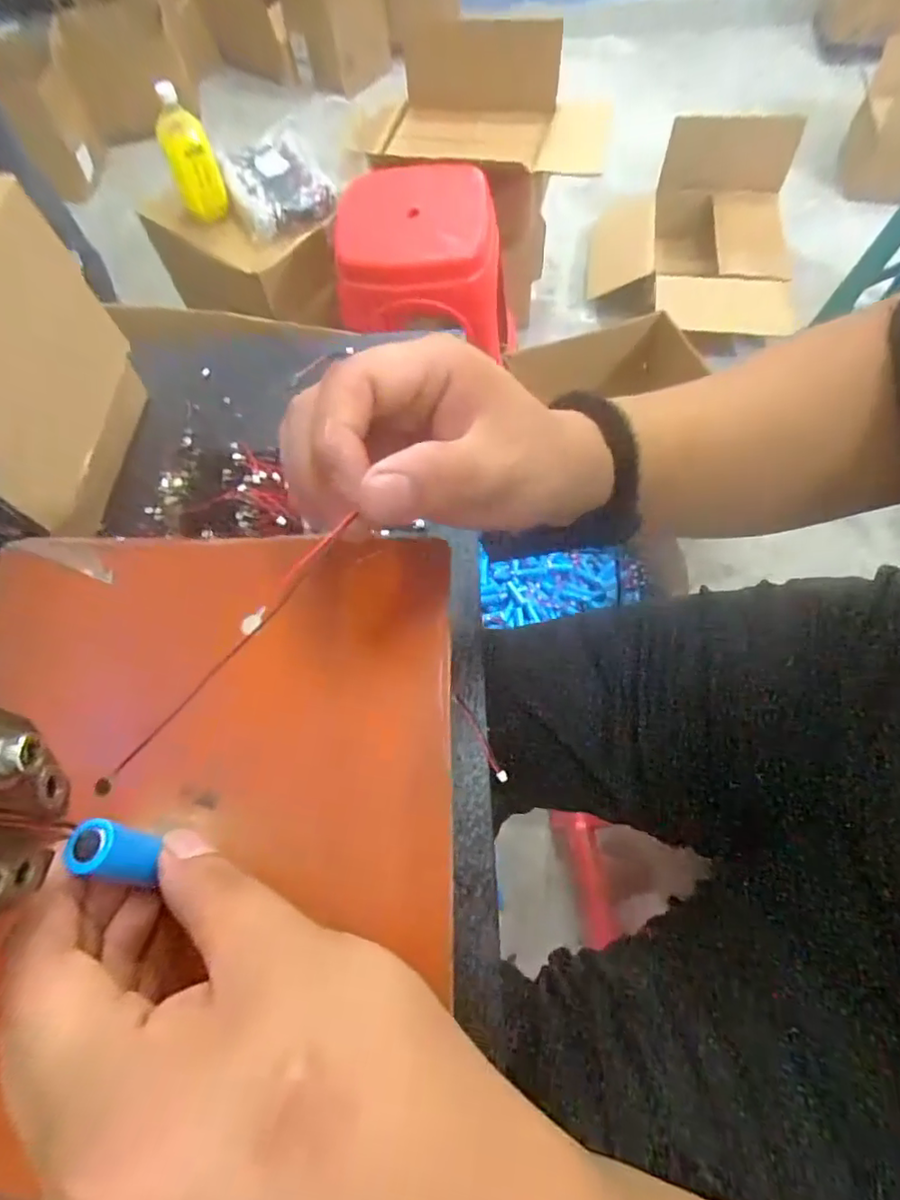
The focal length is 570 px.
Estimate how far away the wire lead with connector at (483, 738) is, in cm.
32.9
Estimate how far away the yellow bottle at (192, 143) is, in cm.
100.3
